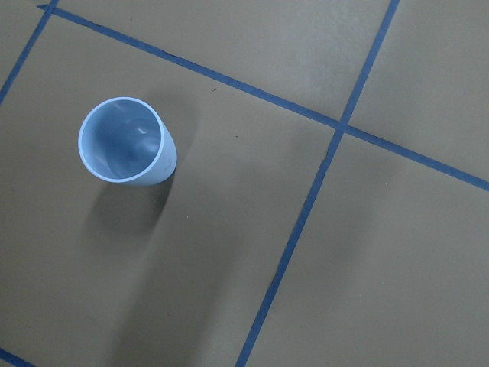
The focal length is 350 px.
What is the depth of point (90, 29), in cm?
44.6
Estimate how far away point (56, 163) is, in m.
0.42
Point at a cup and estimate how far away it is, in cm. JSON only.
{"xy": [126, 145], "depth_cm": 40.1}
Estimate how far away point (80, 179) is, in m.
0.42
